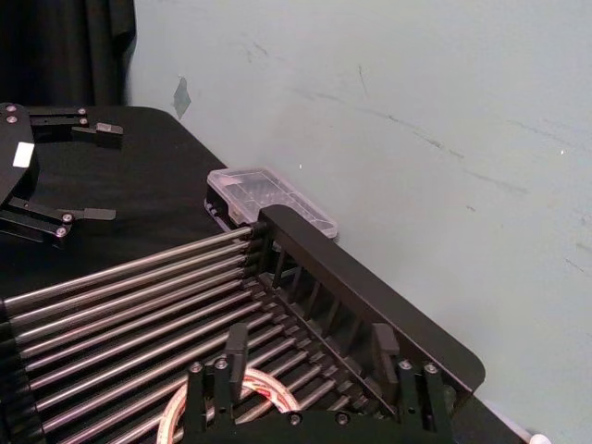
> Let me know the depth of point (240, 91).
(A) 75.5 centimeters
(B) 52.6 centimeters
(B) 52.6 centimeters
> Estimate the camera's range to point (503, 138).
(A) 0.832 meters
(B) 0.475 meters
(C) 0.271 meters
(C) 0.271 meters
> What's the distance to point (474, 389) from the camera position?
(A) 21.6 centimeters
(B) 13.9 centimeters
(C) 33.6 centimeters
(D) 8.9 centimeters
(A) 21.6 centimeters
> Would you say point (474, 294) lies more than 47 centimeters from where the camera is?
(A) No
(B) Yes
(A) No
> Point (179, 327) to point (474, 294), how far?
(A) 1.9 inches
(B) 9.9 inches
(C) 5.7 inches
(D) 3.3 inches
(B) 9.9 inches
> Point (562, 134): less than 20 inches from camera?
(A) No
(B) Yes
(B) Yes
